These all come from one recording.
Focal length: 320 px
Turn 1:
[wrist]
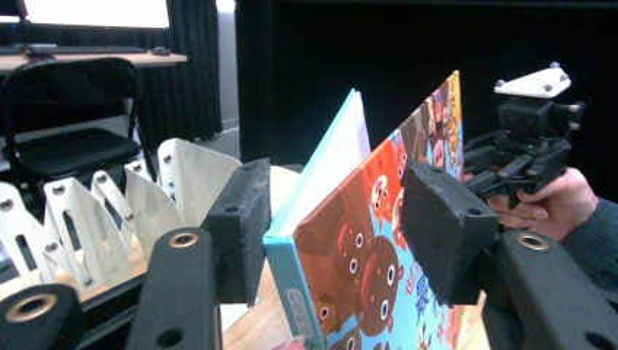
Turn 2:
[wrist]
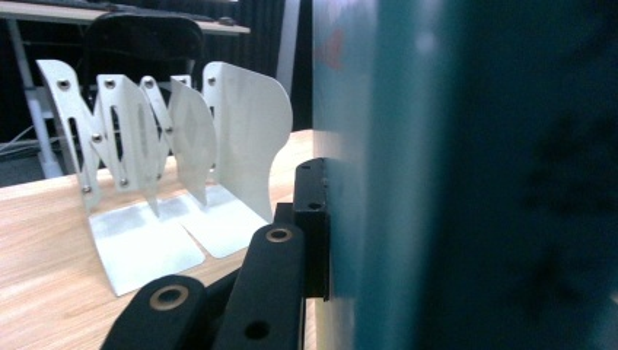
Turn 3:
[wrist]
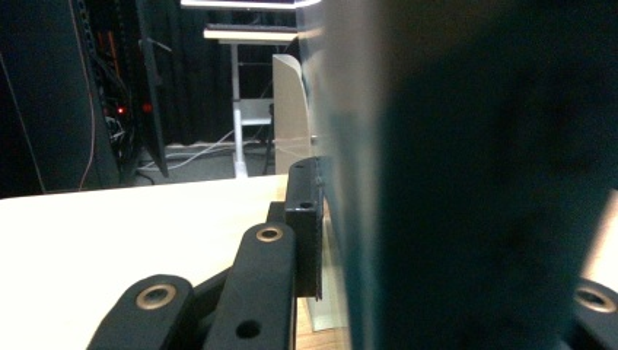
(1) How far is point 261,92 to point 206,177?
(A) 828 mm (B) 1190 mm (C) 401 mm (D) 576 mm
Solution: D
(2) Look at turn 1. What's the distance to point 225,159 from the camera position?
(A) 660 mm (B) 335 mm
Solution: B
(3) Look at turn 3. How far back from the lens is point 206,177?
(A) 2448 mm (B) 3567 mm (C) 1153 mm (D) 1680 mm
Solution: D
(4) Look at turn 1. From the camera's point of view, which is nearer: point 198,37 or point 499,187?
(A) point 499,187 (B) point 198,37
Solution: A
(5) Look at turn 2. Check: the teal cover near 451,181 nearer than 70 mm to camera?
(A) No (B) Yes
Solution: B
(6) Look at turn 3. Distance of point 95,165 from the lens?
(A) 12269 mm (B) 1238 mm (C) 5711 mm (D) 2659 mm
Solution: B
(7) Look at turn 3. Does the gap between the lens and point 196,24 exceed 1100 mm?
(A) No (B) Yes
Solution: B
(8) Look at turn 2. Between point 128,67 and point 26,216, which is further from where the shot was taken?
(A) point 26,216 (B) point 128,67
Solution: B
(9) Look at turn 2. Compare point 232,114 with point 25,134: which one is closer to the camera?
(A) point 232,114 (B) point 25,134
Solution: A
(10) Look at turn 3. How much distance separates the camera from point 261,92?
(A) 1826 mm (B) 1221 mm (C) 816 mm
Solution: A
